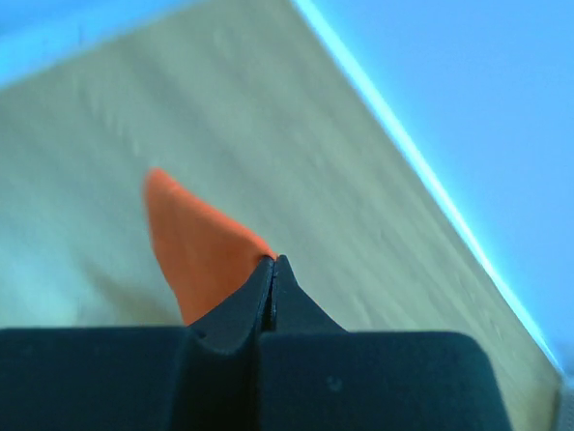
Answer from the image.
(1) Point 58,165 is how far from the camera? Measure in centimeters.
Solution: 30 centimeters
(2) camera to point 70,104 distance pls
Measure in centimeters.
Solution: 32 centimeters
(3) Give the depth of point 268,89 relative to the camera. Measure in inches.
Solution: 18 inches
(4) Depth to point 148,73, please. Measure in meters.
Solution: 0.36 meters
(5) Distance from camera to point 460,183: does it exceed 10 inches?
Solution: yes
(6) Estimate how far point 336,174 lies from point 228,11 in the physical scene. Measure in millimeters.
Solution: 232 millimeters
